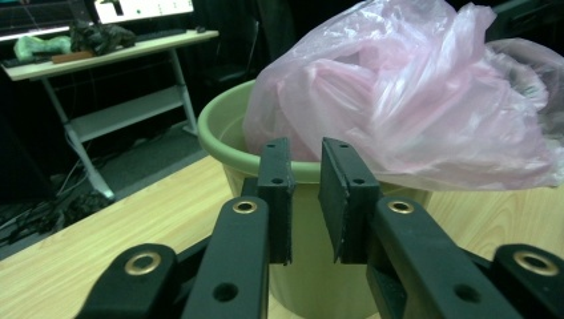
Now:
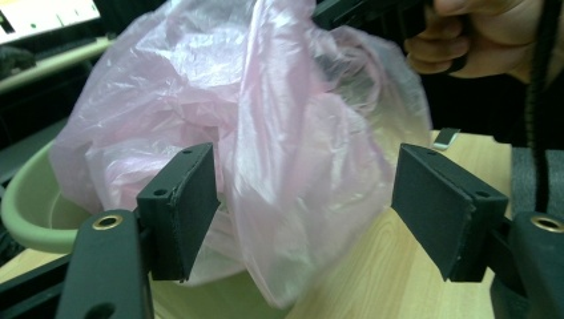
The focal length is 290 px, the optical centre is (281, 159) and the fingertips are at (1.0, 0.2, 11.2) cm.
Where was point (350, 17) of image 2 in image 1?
[530, 17]
